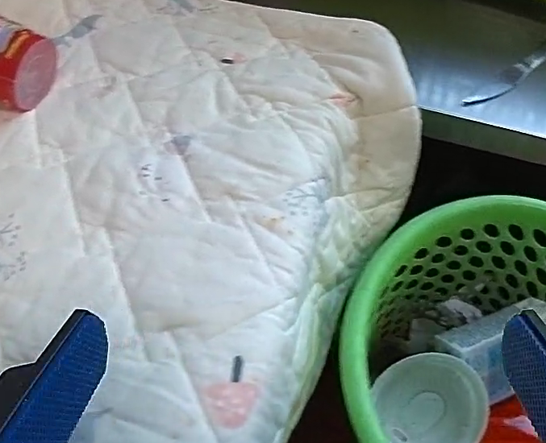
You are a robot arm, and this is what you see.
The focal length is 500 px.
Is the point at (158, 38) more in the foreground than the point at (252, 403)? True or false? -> false
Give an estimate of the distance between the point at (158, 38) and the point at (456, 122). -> around 10.2 inches
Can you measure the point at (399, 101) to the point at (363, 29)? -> around 3.0 inches
